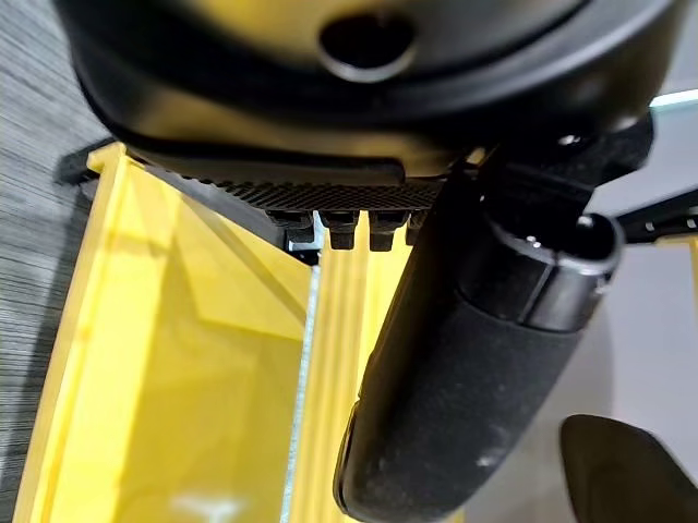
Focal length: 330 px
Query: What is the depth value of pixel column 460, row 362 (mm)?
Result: About 65 mm.
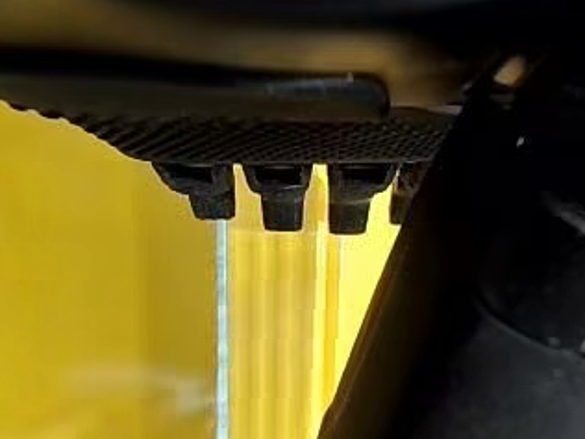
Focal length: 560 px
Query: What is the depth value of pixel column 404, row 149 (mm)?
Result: About 90 mm.
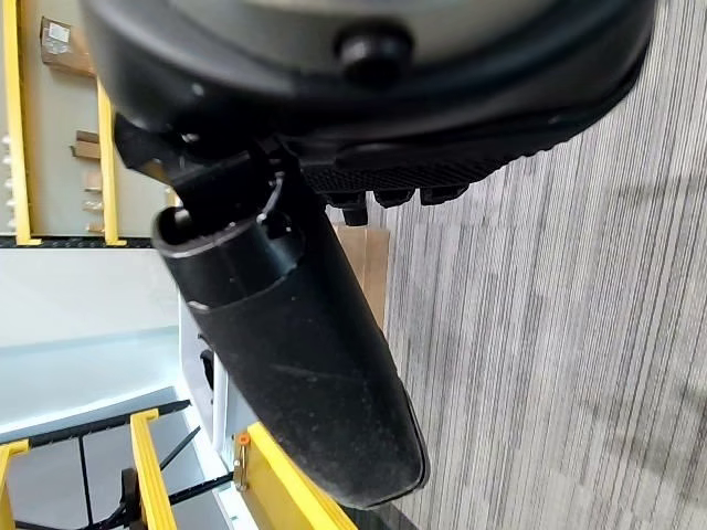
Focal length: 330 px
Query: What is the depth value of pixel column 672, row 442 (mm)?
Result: About 480 mm.
